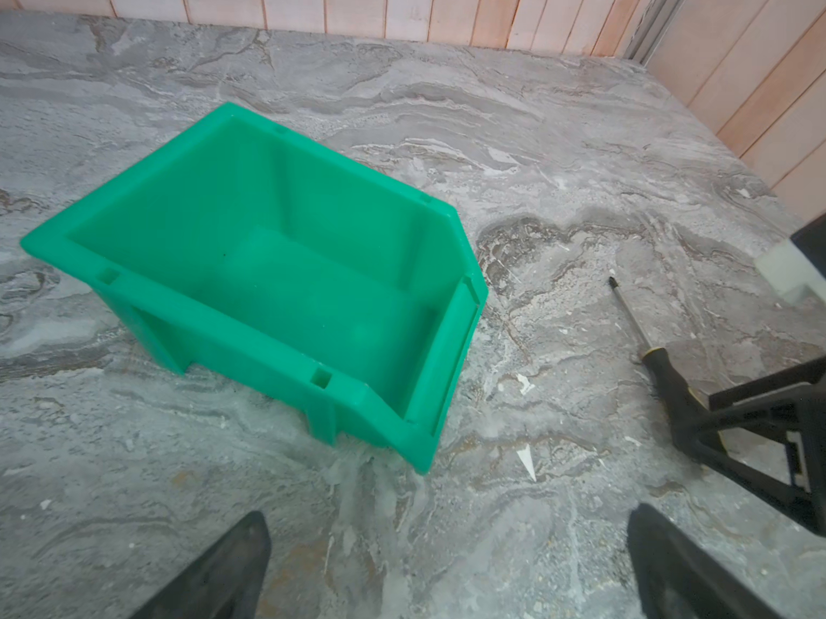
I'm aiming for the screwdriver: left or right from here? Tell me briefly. Easy: right.
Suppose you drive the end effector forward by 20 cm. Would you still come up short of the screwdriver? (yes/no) no
